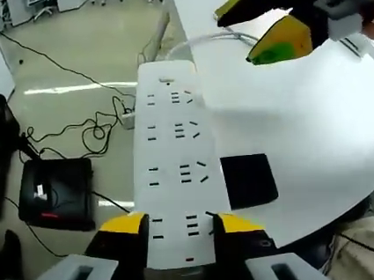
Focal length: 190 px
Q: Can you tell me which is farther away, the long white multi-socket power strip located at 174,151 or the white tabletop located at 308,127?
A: the white tabletop
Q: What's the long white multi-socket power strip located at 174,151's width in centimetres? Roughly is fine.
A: roughly 7 cm
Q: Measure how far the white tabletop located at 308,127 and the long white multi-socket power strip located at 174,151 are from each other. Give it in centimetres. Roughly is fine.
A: roughly 20 cm
